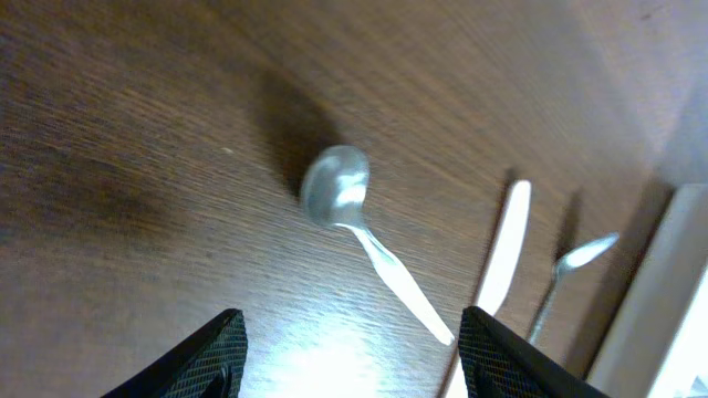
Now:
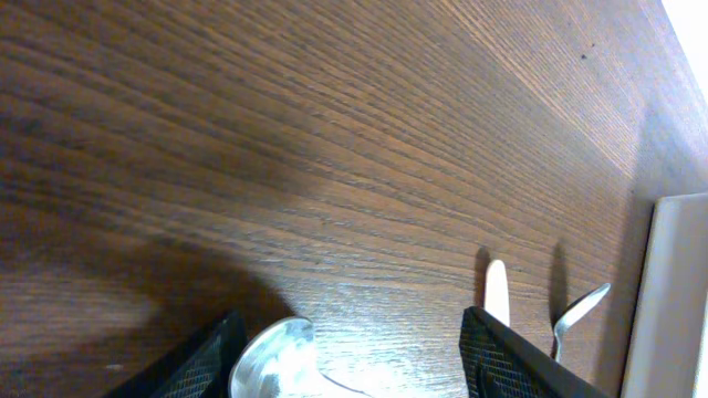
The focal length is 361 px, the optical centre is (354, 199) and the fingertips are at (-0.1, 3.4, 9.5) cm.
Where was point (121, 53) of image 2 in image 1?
out of view
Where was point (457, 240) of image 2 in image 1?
[495, 150]
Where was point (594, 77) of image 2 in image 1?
[653, 41]
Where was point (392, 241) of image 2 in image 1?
[443, 130]
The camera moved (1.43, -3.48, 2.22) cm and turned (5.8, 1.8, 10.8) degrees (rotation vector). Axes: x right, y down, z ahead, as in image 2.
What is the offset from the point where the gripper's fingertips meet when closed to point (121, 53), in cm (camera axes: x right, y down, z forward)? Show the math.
In image 1: out of view, so can't triangulate
Estimated depth ≈ 7.7 cm
Right of the camera = (x − centre x) × depth ÷ focal length = (121 − 354) × 7.7 ÷ 361 = -5.0 cm
Down from the camera = (y − centre y) × depth ÷ focal length = (53 − 199) × 7.7 ÷ 361 = -3.1 cm
From the fingertips = (right, down, depth) − fingertips = (-5.0, -3.1, 7.7) − (-0.1, 3.4, 9.5) = (-4.9, -6.5, -1.8) cm
Is that point where the fingertips would close? no
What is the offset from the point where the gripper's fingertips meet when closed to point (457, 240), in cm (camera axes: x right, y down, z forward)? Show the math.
In image 1: (495, 150)
Lens distortion: small
With the camera's turn undone = (495, 150) rotated by (-5.8, -1.8, -10.8) degrees = (473, 163)
Shift in y = 163 − 240 = -77 px
Pixels from centre = 163 − 199 = -36 px
Depth = (focal length × move down − pixels from centre × move ahead) ÷ shift = (361 × (-3.48) − (-36) × 2.22) ÷ (-77) = (-1256.28 − (-79.92)) ÷ (-77) = -1176.36 ÷ (-77) = 15.3 cm
Right of the camera = (x − centre x) × depth ÷ focal length = (457 − 354) × 15.3 ÷ 361 = 4.4 cm
Down from the camera = (y − centre y) × depth ÷ focal length = (240 − 199) × 15.3 ÷ 361 = 1.7 cm
From the fingertips = (right, down, depth) − fingertips = (4.4, 1.7, 15.3) − (-0.1, 3.4, 9.5) = (4.5, -1.7, 5.8) cm
Is that point where the fingertips would close? no
